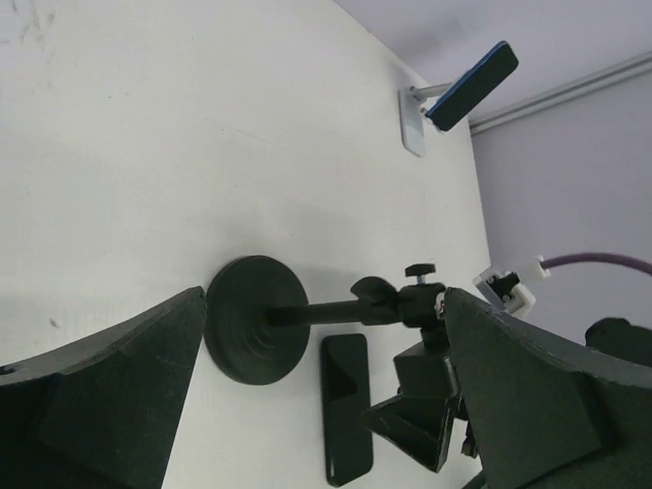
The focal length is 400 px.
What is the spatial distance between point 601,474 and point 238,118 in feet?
1.229

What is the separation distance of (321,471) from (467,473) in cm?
34.1

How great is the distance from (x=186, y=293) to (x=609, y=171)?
890mm

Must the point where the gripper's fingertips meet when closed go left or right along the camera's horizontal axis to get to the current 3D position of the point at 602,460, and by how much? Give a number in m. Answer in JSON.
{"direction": "right", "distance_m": 0.047}

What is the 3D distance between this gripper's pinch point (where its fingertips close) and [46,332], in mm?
187

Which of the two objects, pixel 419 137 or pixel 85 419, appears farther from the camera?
pixel 419 137

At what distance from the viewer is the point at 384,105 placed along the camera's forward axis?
60.9 cm

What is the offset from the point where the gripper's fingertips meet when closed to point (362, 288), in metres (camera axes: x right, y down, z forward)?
(0.022, 0.006, 0.099)

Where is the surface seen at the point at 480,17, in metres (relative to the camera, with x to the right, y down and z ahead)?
(0.233, -0.358, 0.607)

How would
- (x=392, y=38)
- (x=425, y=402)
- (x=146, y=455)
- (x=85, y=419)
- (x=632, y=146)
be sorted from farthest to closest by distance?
(x=632, y=146) > (x=392, y=38) > (x=425, y=402) > (x=146, y=455) > (x=85, y=419)

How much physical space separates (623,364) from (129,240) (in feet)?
0.930

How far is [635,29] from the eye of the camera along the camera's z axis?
0.660 m

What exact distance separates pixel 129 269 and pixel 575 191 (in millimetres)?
844

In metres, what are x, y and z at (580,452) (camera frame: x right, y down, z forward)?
(0.044, 0.035, 0.069)

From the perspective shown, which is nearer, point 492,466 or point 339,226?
point 492,466

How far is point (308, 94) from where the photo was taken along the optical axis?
1.529ft

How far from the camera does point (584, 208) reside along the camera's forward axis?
0.796 meters

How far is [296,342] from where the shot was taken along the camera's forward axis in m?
0.366

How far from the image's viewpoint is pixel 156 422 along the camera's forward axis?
0.350 feet

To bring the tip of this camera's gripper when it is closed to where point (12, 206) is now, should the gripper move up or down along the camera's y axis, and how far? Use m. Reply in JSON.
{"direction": "up", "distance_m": 0.043}

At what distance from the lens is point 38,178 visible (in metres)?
0.243

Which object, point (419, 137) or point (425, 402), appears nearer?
point (425, 402)

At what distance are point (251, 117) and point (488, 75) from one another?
15.33 inches

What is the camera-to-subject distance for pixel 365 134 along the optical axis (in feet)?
1.799

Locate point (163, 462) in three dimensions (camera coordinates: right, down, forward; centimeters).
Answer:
(-4.7, 6.0, 11.2)

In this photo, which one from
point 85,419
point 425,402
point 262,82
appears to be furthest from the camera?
point 262,82

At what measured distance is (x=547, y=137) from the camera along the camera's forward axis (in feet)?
2.785
